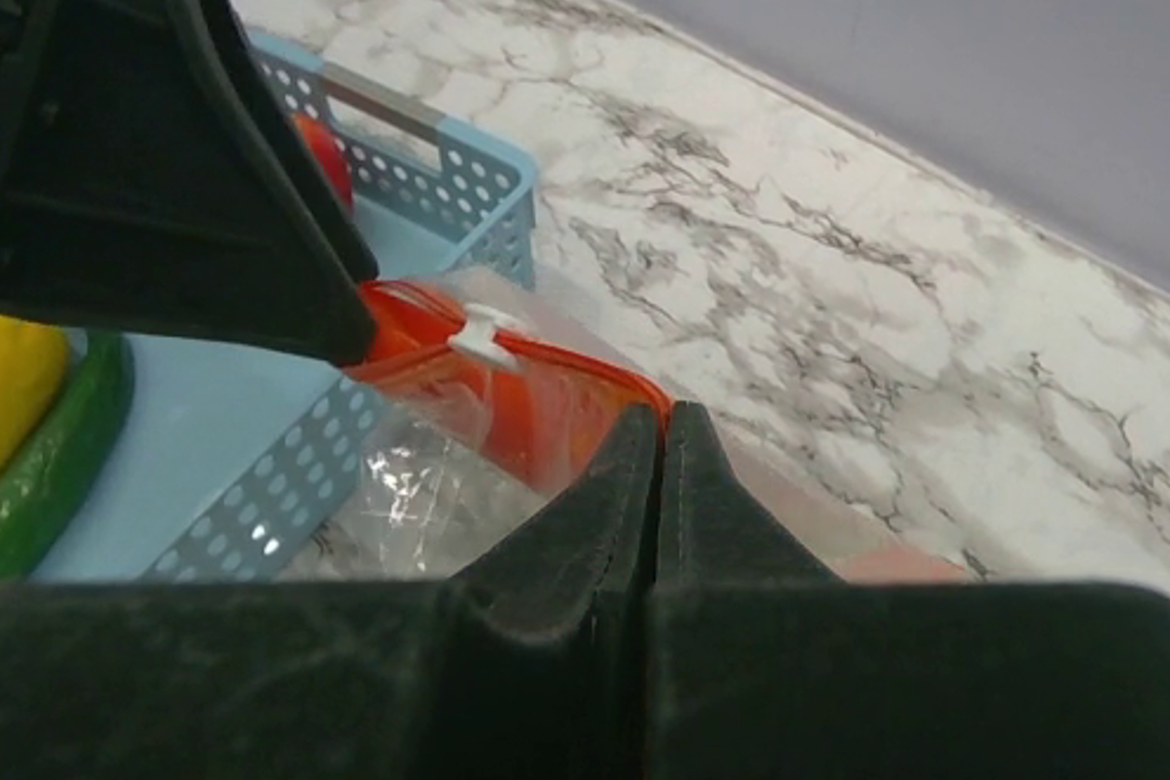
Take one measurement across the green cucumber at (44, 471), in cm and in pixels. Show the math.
True span ≈ 3.2 cm
Edge pixels: (18, 453), (84, 499)
Span in the image = sqrt((84 - 18)^2 + (499 - 453)^2) = 80 px
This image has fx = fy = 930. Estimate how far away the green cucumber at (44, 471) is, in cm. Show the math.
Distance from the camera = focal length * true span / span in the image = 930 * 3.2 / 80 = 37.2 cm
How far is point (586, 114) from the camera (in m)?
0.584
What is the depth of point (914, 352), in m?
0.476
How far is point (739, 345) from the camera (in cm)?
47.6
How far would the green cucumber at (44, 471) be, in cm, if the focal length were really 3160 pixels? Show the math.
Distance from the camera = focal length * true span / span in the image = 3160 * 3.2 / 80 = 126.4 cm
